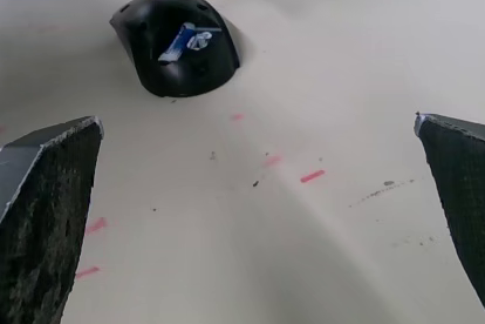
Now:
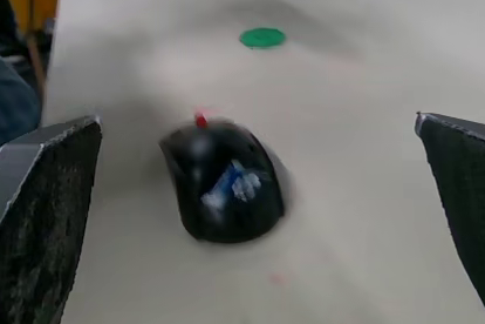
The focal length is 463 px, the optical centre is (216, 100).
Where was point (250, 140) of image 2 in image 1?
[199, 2]
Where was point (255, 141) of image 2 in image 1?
[206, 3]
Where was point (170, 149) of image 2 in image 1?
[121, 23]
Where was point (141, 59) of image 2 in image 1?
out of view
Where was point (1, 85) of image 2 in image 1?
out of view
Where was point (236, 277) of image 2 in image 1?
[201, 123]
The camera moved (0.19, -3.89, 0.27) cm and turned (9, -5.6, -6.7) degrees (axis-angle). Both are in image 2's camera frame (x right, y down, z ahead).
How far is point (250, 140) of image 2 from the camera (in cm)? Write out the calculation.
In image 1: (199, 2)
Lens distortion: small
Corrected for the turn = (199, 2) rotated by (-9, 5.6, 6.7) degrees = (251, 77)
Parallax in y = 77 − 140 = -63 px
Pixels from centre = 77 − 100 = -23 px
Depth = (focal length × move down − pixels from centre × move ahead) / parallax = (463 × (-3.89) − (-23) × 0.27) / (-63) = (-1801.07 − (-6.21)) / (-63) = -1794.86 / (-63) = 28.5 cm
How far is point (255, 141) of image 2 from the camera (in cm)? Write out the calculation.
In image 1: (206, 3)
Lens distortion: small
Corrected for the turn = (206, 3) rotated by (-9, 5.6, 6.7) degrees = (258, 79)
Parallax in y = 79 − 141 = -62 px
Pixels from centre = 79 − 100 = -21 px
Depth = (focal length × move down − pixels from centre × move ahead) / parallax = (463 × (-3.89) − (-21) × 0.27) / (-62) = (-1801.07 − (-5.67)) / (-62) = -1795.4 / (-62) = 29.0 cm
